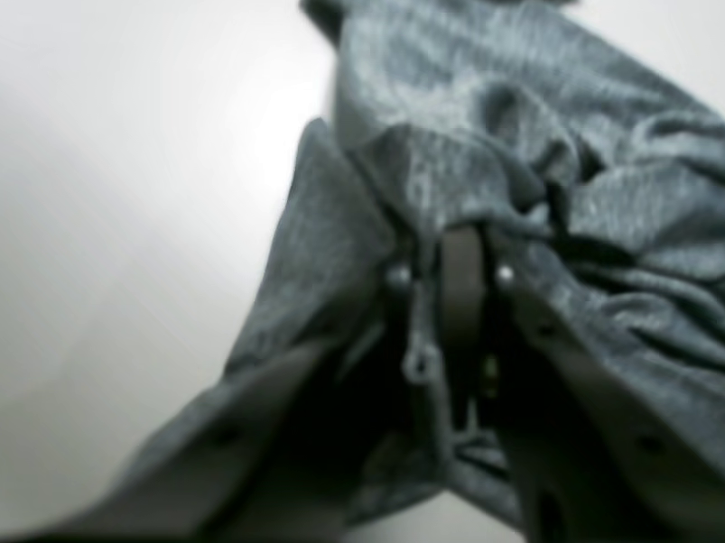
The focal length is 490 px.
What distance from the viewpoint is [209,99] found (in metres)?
0.216

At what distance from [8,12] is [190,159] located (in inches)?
3.47

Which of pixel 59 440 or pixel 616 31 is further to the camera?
pixel 616 31

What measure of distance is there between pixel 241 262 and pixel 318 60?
0.096m

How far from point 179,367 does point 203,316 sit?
0.021 metres

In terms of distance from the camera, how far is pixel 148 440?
0.186 metres

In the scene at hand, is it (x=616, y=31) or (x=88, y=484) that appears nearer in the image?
(x=88, y=484)

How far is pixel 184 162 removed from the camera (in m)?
0.209

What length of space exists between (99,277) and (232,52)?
0.107m

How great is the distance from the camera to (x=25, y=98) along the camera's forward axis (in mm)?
207

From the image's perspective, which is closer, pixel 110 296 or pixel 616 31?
pixel 110 296

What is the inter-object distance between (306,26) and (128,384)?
0.166 m

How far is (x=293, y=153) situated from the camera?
214 mm

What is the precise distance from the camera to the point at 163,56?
0.218m

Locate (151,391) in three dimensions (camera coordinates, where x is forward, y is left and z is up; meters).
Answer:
(0.191, 0.075, -0.044)

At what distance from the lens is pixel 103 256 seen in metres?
0.199

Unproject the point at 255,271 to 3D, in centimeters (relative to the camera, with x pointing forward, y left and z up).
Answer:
(20.4, 4.1, 0.0)

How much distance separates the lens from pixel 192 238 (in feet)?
0.669

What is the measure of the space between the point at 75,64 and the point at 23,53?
1.8cm

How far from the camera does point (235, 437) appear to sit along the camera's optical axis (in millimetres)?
66

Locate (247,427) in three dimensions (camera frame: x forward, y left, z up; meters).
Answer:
(0.067, 0.015, -0.021)
